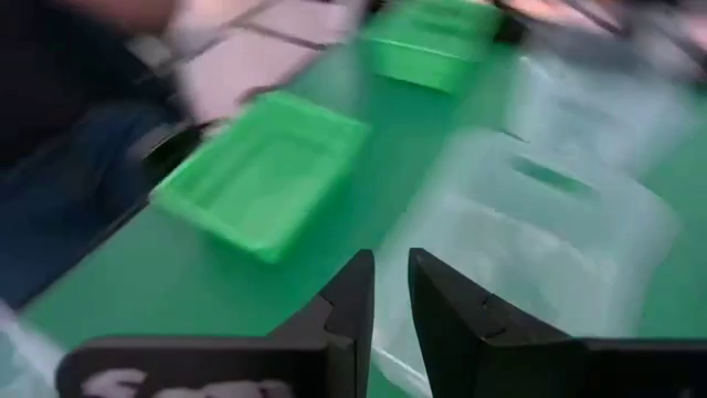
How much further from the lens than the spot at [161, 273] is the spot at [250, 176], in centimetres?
6.6 centimetres more distance.
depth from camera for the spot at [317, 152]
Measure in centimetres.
39.0 centimetres from the camera.
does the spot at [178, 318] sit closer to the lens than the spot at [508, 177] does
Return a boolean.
True
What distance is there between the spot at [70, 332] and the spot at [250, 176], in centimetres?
Somewhere around 19.7 centimetres.
